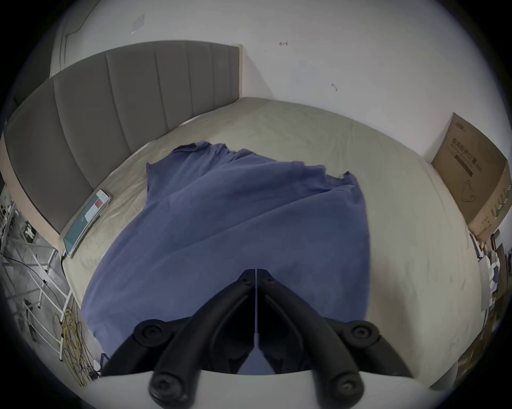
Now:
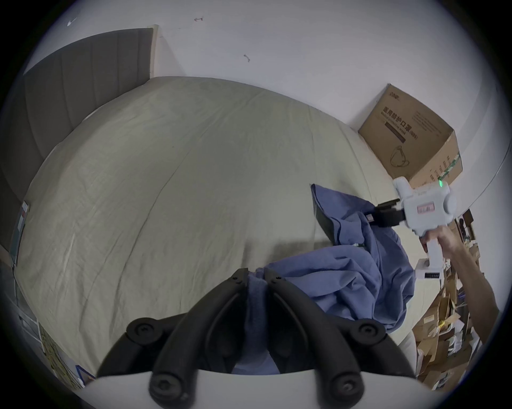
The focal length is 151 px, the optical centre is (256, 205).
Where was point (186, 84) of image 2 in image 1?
[285, 108]
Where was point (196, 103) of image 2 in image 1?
[312, 131]
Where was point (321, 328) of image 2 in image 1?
on the gripper
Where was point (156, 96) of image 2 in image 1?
[265, 117]
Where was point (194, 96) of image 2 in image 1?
[304, 123]
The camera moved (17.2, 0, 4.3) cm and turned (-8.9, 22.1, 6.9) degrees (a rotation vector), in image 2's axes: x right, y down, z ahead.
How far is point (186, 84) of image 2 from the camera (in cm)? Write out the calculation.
Same point in image 1: (285, 108)
Lens distortion: too large to triangulate
Estimated depth: about 50.9 cm
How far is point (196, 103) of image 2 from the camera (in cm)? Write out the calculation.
Same point in image 1: (312, 131)
Lens distortion: too large to triangulate
Estimated depth: about 39.2 cm
